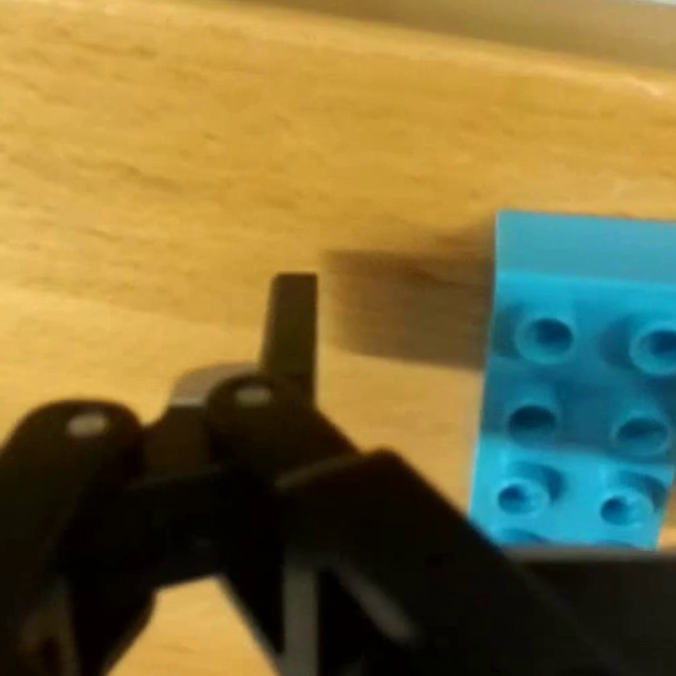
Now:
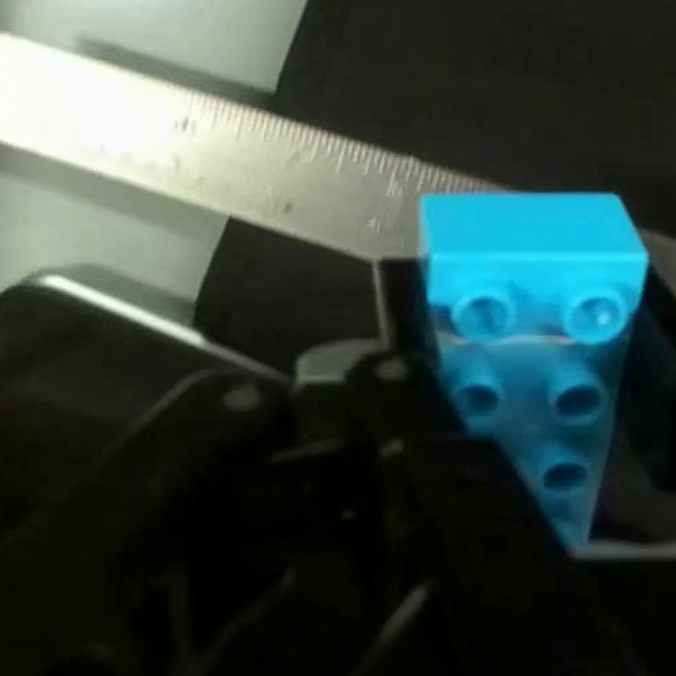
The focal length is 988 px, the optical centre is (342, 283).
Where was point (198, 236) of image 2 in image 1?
out of view
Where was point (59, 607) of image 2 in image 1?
on the gripper
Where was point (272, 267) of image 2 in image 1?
out of view
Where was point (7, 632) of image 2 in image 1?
on the gripper
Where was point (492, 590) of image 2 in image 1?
on the gripper
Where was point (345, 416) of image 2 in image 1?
on the gripper
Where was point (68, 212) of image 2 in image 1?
out of view
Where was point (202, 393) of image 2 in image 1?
on the gripper
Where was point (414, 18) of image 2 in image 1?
out of view
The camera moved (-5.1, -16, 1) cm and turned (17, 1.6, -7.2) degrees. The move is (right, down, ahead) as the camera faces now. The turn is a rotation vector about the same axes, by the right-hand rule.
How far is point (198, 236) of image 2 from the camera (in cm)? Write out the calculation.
Match in image 1: out of view, so can't triangulate
Estimated depth ≈ 27.9 cm
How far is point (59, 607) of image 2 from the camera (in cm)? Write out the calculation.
Match in image 1: it moves with the camera, so can't triangulate
Estimated depth ≈ 8.5 cm
